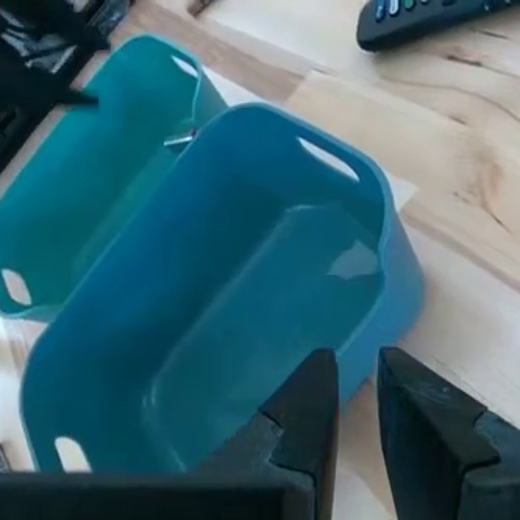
Relative to the gripper's fingertips, the remote @ (400, 24) is positioned 0.048 metres to the right, 0.099 metres up and 0.258 metres forward.
